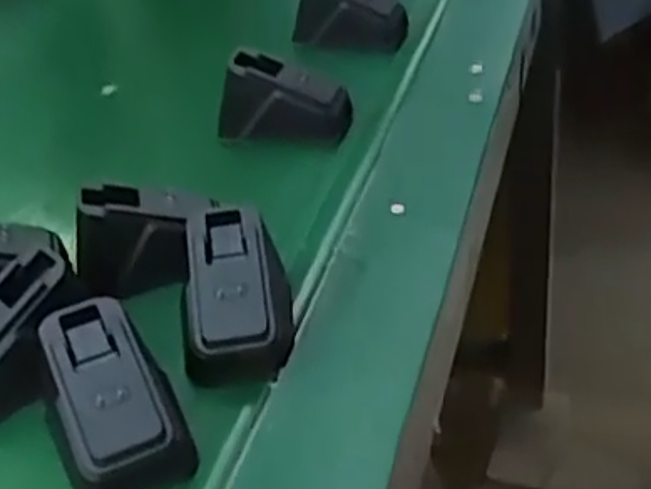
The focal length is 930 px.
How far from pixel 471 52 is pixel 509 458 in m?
0.684

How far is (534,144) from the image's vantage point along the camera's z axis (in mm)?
1036

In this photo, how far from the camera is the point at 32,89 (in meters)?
1.293

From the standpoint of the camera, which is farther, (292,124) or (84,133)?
(84,133)

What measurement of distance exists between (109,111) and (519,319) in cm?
61.4

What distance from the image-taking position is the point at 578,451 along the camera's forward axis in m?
1.173

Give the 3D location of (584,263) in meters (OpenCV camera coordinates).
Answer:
(0.383, 0.028, 1.378)

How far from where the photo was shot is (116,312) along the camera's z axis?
1.101ft

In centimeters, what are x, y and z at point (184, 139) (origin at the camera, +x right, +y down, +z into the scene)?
(-19.3, -14.3, 128.0)

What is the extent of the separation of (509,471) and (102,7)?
2.483 feet

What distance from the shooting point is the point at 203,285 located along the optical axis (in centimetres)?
36.2

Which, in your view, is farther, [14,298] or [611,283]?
[611,283]

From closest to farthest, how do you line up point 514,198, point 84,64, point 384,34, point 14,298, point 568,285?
point 14,298
point 384,34
point 514,198
point 84,64
point 568,285

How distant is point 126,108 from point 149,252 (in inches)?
35.24

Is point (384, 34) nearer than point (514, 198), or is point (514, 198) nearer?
point (384, 34)

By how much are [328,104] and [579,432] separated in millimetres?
819

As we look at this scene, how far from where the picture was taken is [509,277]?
113.2 cm

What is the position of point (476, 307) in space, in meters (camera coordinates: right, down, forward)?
(0.183, 0.076, 1.133)

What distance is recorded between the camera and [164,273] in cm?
41.0

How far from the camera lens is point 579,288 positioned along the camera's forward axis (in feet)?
4.530

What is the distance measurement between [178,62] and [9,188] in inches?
17.42

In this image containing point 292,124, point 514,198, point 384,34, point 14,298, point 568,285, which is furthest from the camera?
point 568,285

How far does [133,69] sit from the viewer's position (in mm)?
1196
